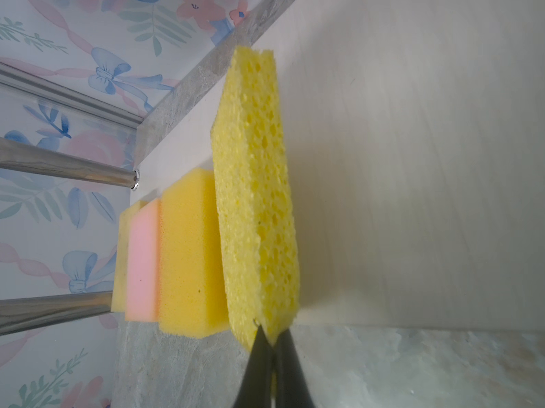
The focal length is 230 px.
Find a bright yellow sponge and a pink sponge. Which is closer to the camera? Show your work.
Bright yellow sponge: pixel (120, 264), depth ≈ 27.9 cm
Pink sponge: pixel (145, 223), depth ≈ 22.1 cm
Depths: 22.1 < 27.9
Answer: pink sponge
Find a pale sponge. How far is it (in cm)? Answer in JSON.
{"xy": [253, 192], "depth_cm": 8.0}
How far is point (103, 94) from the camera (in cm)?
53.6
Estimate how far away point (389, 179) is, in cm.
10.7
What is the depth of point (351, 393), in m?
0.17
